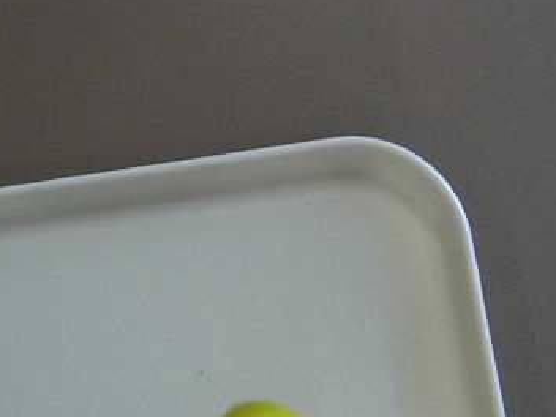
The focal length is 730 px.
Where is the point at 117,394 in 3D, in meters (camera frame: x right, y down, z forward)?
(-0.049, 0.057, 0.222)

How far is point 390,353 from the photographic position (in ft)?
0.74

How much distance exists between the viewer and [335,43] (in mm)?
240

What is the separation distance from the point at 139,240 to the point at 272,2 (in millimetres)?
89

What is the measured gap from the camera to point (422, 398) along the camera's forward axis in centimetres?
22.4

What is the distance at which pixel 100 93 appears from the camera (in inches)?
9.29

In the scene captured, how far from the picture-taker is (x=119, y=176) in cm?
22.6

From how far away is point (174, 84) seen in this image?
0.777 feet

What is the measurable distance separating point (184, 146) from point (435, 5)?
0.09m

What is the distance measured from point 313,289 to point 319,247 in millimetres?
13

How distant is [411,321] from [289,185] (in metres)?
0.06

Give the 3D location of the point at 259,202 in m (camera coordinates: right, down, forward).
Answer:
(-0.006, -0.002, 0.230)

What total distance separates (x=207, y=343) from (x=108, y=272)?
3.8cm

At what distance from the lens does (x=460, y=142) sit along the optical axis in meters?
0.24

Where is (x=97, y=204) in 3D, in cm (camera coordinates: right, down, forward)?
(-5.7, -0.1, 22.8)

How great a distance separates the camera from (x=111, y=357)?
0.22 m

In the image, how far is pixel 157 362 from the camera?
22.3 centimetres

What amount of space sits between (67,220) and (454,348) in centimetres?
12.6
